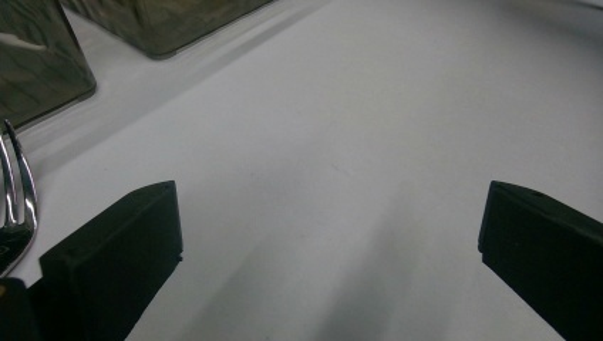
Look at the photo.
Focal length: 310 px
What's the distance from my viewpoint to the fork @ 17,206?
0.127 meters from the camera.
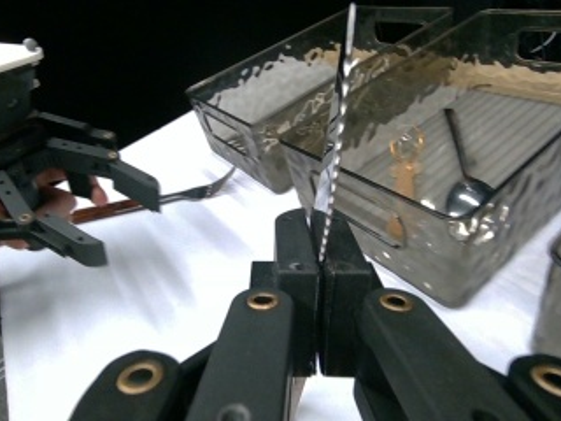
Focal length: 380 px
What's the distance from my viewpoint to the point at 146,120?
0.922 meters from the camera.
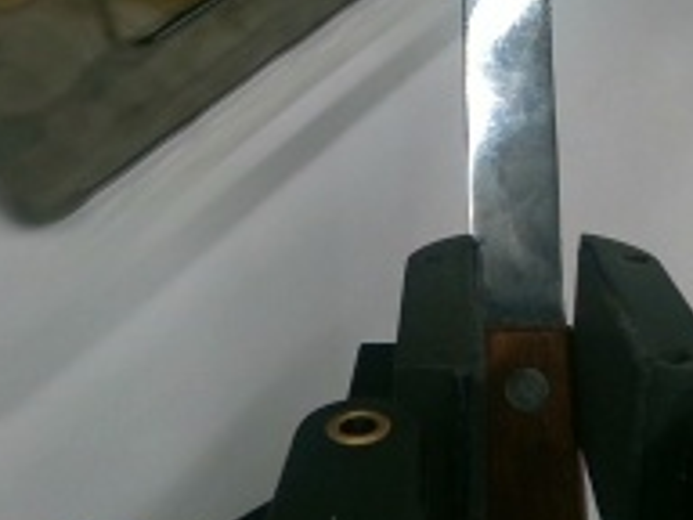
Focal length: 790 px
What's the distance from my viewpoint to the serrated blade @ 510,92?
0.100 meters from the camera.
